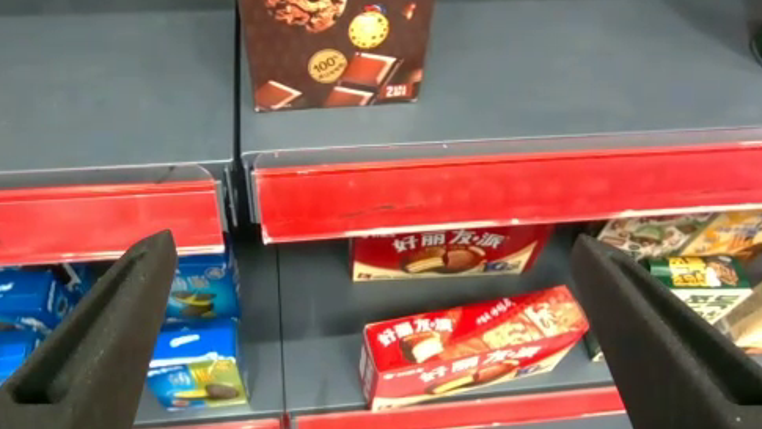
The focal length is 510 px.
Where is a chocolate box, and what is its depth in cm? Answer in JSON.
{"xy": [337, 36], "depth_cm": 28.5}
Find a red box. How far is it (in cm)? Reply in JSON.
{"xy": [453, 351], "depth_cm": 56.1}
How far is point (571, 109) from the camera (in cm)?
31.2
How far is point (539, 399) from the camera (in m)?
0.643
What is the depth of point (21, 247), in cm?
28.7
